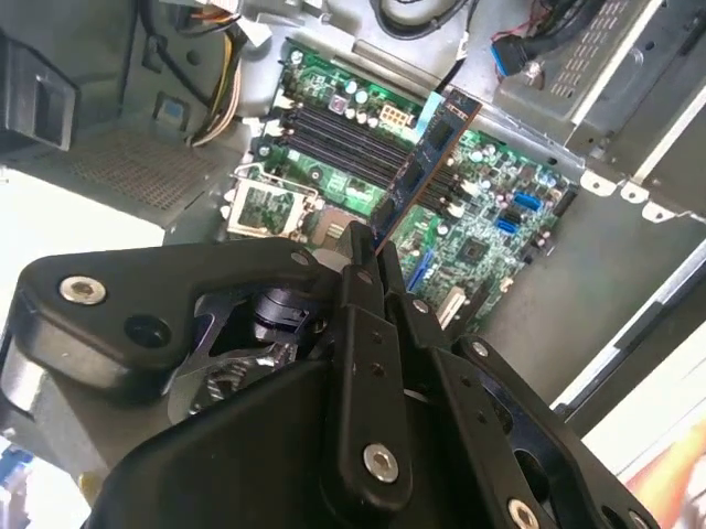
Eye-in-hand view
- depth at the green motherboard located at x=485, y=220 (inches): 14
- sensor-to-ram located at x=432, y=149 distance (inches): 5
- camera-nearest of the spot at pixel x=77, y=430 and the spot at pixel x=245, y=25: spot at pixel x=77, y=430
- the spot at pixel x=627, y=345 distance from lens (inches): 9
- range to the spot at pixel x=121, y=118 (inches): 13
